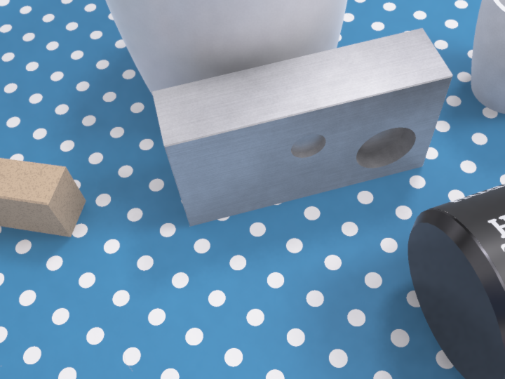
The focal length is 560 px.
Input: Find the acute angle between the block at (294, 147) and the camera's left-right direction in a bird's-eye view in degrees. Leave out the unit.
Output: 15
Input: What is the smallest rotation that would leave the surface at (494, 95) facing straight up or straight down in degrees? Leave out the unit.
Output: 78
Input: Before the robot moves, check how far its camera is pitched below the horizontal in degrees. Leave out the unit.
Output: 57
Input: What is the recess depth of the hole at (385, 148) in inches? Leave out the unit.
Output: 0.4
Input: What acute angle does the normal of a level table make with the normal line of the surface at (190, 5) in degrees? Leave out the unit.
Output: 89
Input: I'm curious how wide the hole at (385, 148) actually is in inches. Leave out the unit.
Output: 1.2
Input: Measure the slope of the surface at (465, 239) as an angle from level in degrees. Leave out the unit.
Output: 48
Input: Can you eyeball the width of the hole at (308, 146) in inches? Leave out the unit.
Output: 0.6
